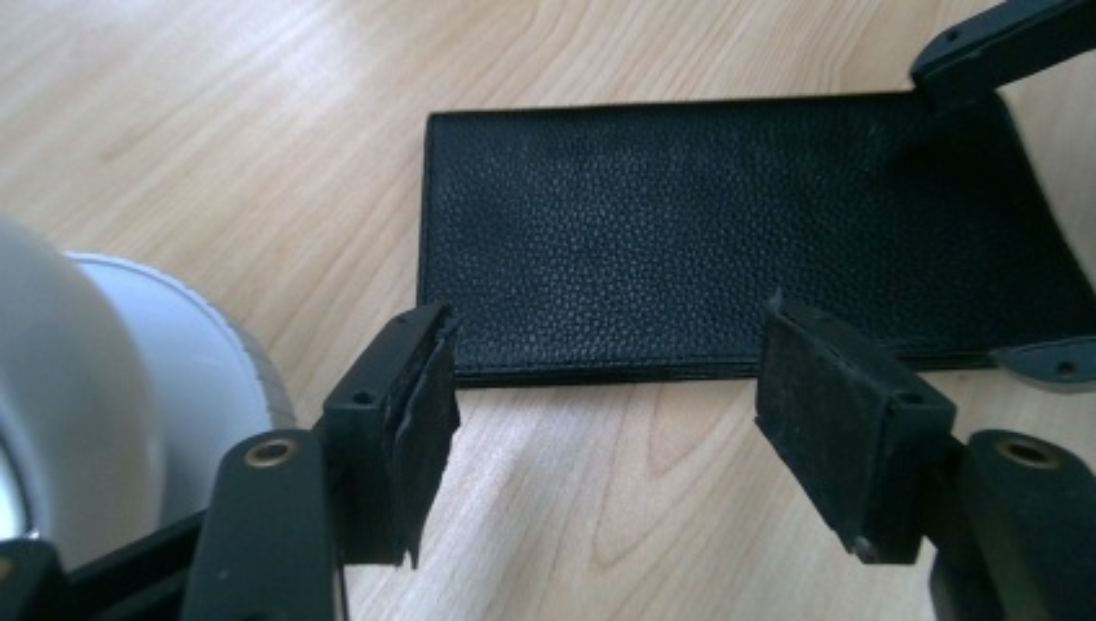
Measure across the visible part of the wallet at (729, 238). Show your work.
Real span ≈ 19.1 cm
Opposite edges: (420, 251), (1055, 225)
Span in pixels = √((1055 − 420)² + (251 − 225)²) = 636 px
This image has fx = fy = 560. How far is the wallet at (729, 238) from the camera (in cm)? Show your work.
Distance = focal length × real span / span in pixels = 560 × 19.1 / 636 = 16.8 cm
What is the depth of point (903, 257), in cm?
16.6
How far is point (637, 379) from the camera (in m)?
0.16
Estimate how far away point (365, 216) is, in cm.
19.2
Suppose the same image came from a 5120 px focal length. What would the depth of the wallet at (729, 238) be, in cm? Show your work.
Distance = focal length × real span / span in pixels = 5120 × 19.1 / 636 = 153.8 cm
